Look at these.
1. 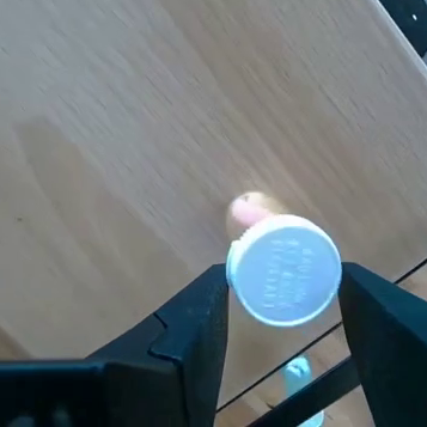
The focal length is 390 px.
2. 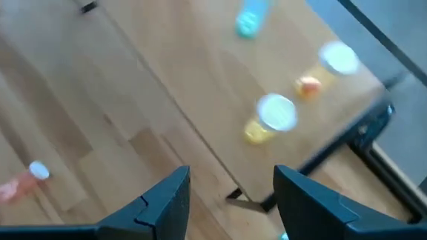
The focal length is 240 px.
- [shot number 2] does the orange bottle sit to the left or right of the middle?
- left
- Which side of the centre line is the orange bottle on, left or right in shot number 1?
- right
